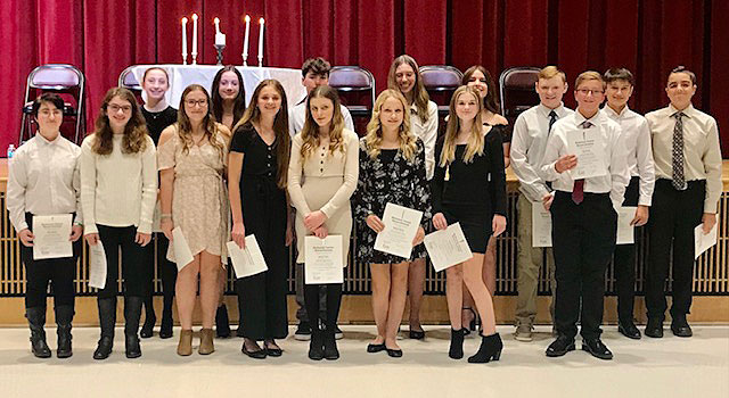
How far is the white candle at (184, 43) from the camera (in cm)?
745.3
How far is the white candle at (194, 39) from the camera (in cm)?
743.0
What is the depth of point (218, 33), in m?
7.49
